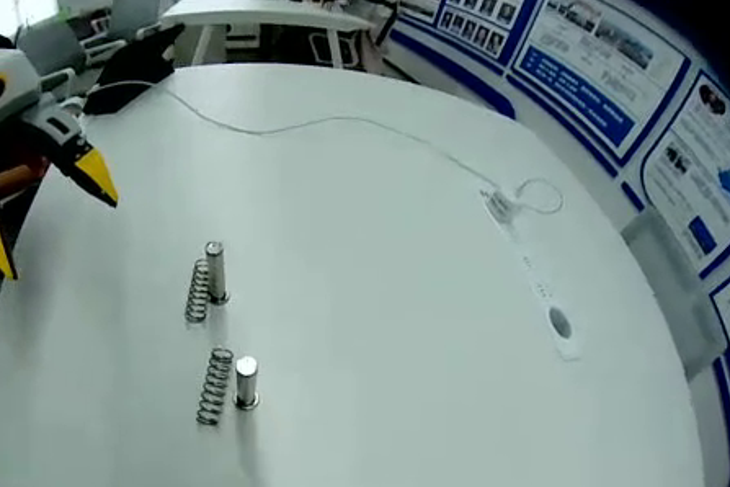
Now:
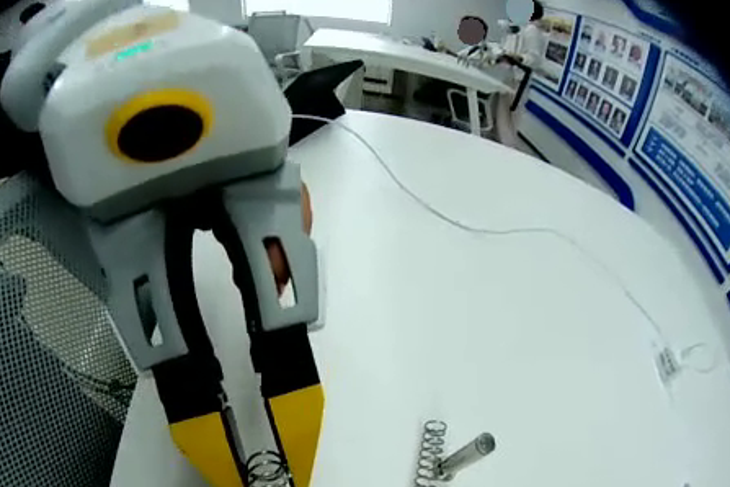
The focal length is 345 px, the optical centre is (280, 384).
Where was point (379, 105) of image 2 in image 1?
[241, 59]
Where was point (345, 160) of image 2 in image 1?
[161, 107]
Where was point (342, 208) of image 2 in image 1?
[149, 143]
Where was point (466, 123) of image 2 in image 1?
[327, 61]
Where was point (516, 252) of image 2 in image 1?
[311, 139]
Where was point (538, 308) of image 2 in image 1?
[326, 174]
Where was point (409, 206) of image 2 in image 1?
[208, 127]
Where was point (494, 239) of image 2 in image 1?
[288, 134]
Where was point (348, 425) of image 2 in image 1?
[137, 283]
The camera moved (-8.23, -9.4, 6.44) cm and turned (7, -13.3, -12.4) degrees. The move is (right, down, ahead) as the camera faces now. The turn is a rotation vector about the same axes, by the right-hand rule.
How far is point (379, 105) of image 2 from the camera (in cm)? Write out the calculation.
Same point in image 1: (241, 59)
Lens distortion: too large to triangulate
Estimated depth ≈ 225.3 cm
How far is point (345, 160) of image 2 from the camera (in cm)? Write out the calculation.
Same point in image 1: (161, 107)
Lens distortion: too large to triangulate
Estimated depth ≈ 38.4 cm
